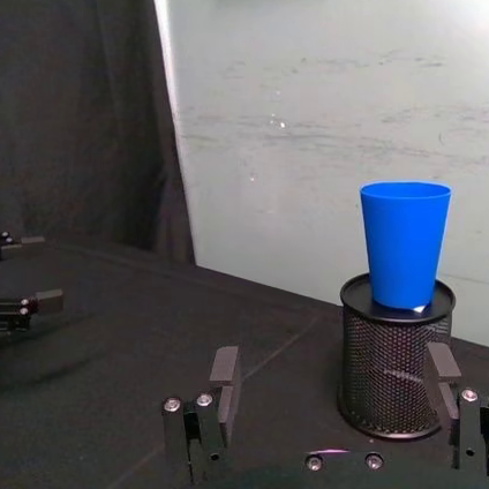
1. Tell me if the blue cup located at column 406, row 212 would slide into a 7.7 cm opening without touching the sides.
A: No
B: Yes
B
